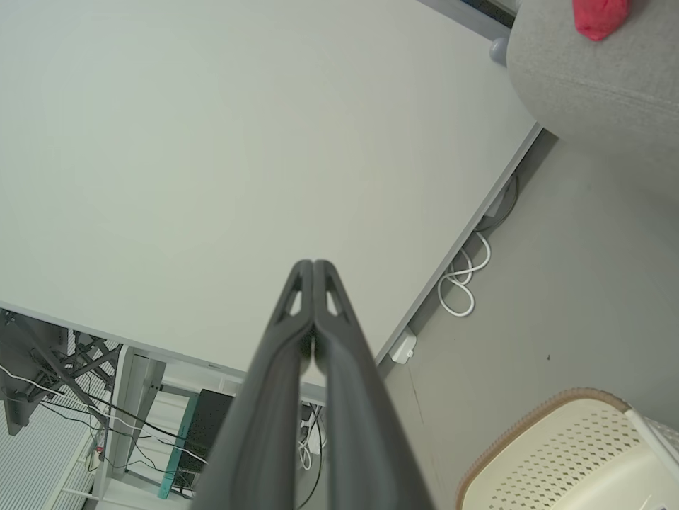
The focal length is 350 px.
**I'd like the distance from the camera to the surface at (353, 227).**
79.4 centimeters

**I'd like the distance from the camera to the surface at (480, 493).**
48.7 centimeters

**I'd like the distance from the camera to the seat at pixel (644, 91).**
22.5 centimeters

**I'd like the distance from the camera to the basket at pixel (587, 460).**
45.8 centimeters

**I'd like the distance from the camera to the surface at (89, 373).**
148.2 centimeters

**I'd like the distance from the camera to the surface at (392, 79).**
64.5 centimeters

